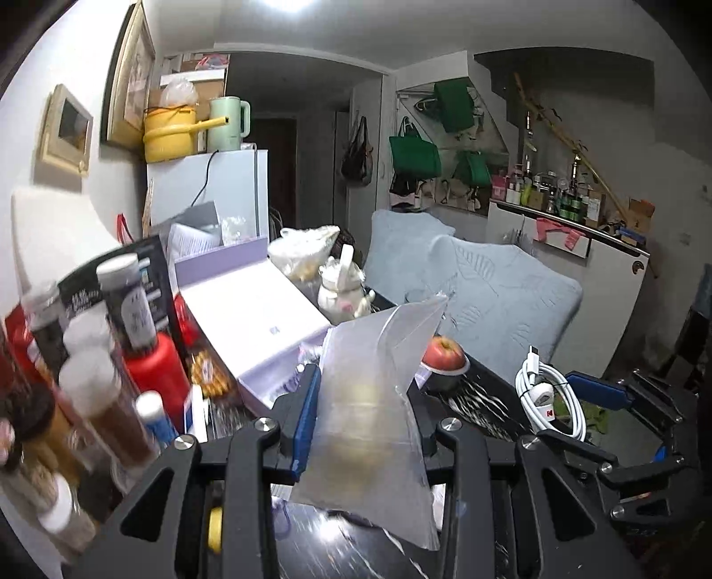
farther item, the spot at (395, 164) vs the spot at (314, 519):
The spot at (395, 164).
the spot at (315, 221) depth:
3.63 m.
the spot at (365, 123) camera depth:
2.08 m.
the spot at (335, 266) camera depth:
0.55 m.
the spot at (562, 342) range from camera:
1.35 m.
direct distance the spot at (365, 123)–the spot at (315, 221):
1.75 m.
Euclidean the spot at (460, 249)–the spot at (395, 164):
1.45 m.
